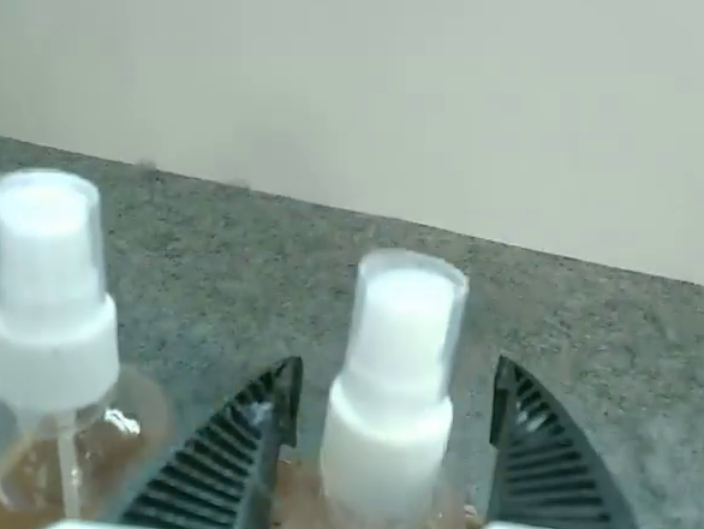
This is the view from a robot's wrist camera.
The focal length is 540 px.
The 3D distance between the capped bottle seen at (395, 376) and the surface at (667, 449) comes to 20.2 centimeters.
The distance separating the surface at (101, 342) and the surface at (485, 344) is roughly 20.0 centimeters.
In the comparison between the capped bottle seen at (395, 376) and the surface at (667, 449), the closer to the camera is the capped bottle seen at (395, 376).
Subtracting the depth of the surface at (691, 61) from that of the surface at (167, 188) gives 11.0 centimeters.
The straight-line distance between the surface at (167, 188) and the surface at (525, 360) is 23.9 centimeters.
